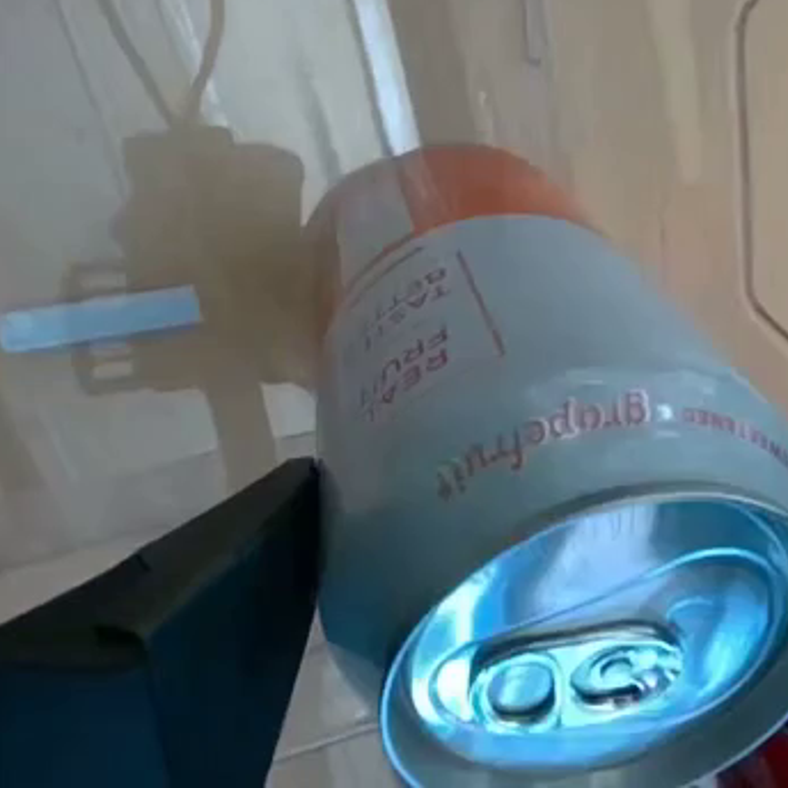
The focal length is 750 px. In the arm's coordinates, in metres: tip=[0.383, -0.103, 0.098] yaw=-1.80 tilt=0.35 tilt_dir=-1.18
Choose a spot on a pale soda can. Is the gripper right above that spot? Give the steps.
Pale soda can: pixel (580, 589)
Spot straight below the gripper: (564, 503)
Gap right in the image ≈ -0.008 m (measured parallel to the ground, though from here the point appears right of the landing spot)
Gap up in the image ≈ -0.001 m
Image right, in the arm's axes = (cos(yaw), sin(yaw)) = (cos(-1.80), sin(-1.80)) = (-0.227, -0.974)
Image up, in the arm's axes = (-sin(yaw), cos(yaw)) = (0.974, -0.227)
Move = gap right · image right + gap up · image up = -0.008 · (-0.227, -0.974) + (-0.001) · (0.974, -0.227) = (0.001, 0.008) m
Goal = tip + move = (0.383, -0.103) + (0.001, 0.008) = (0.384, -0.095) m
Length of the move = √(0.001² + 0.008²) = 0.008 m
Lined up (within 0.02 m)? 0.008 < 0.02, so yes
